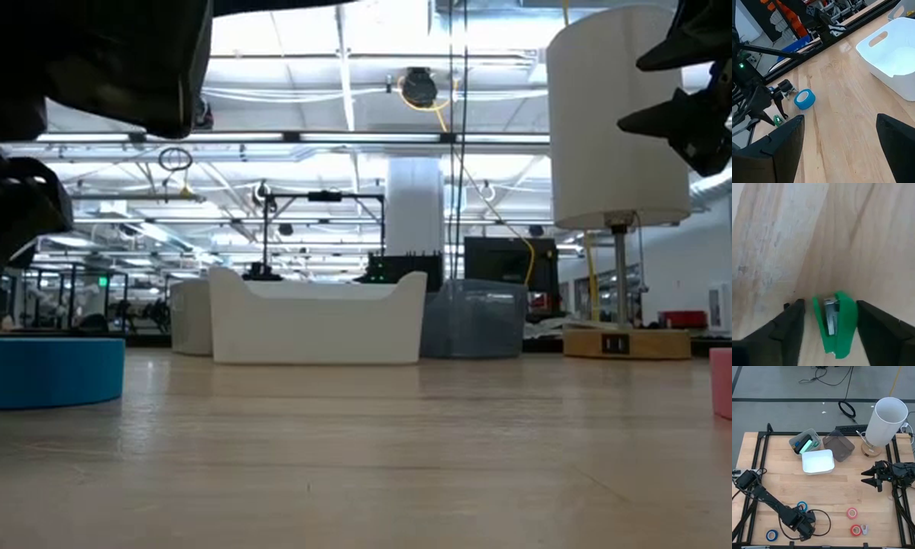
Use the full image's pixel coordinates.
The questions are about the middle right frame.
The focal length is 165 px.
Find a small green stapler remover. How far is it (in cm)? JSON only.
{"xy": [835, 321], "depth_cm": 8.8}
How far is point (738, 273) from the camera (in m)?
0.087
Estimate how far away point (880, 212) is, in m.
0.086
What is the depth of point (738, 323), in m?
0.092
